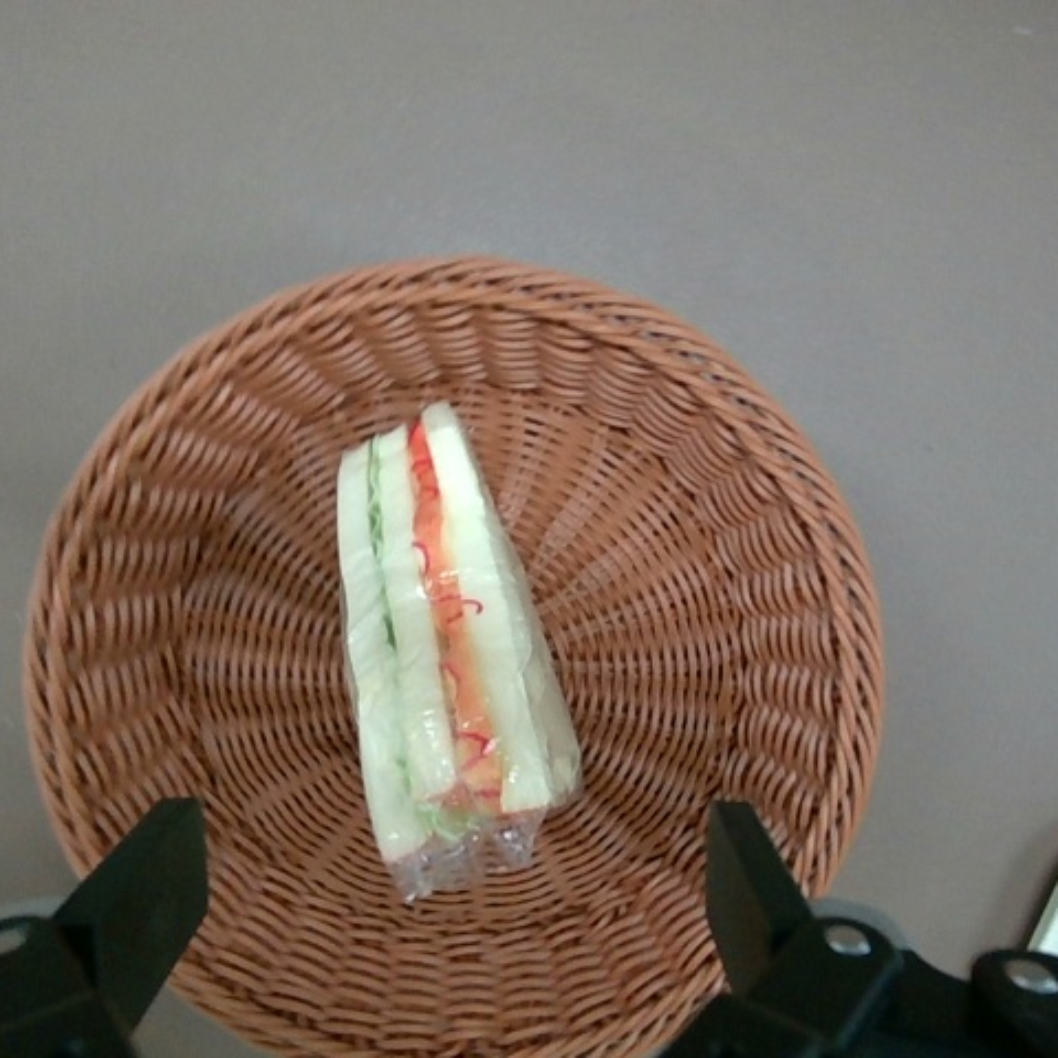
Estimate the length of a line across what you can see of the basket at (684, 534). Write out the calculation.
Actual size ≈ 28.9 cm
Opposite edges: (25, 656), (880, 656)
Size in pixels = 880 - 25 = 855 px
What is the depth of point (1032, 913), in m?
0.361
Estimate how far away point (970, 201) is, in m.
0.327
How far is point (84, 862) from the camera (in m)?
0.298
